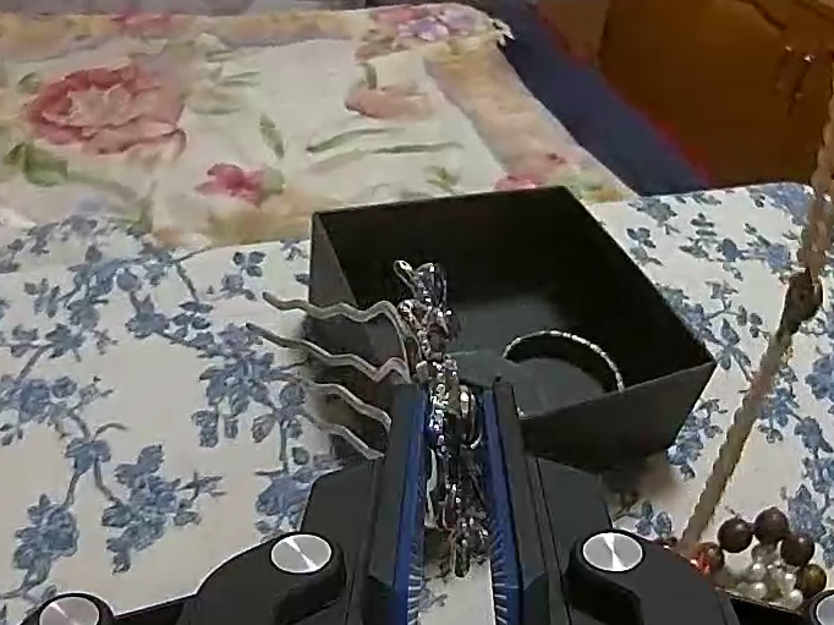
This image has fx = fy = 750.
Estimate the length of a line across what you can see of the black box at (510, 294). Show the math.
Physical span ≈ 16.1 cm
Opposite edges: (378, 204), (686, 414)
Span in the image = √((686 − 378)² + (414 − 204)²) = 373 px
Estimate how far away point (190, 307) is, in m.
0.340
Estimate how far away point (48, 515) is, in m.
0.234
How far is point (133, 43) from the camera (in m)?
1.226
